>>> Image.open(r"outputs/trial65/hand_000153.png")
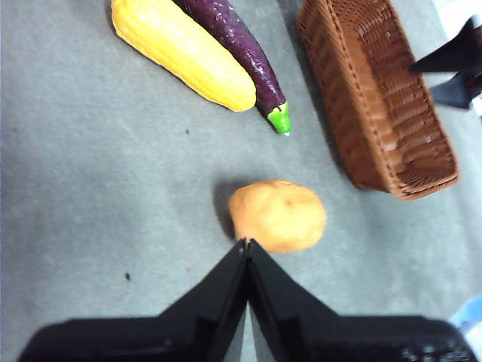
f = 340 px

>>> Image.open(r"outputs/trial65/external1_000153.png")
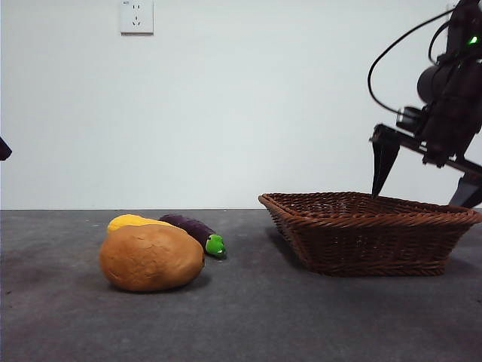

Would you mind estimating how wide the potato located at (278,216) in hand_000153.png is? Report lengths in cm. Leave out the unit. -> 5.5
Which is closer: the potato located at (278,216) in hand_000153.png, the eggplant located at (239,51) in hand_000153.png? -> potato
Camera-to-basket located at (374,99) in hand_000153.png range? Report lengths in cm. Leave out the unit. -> 51.4
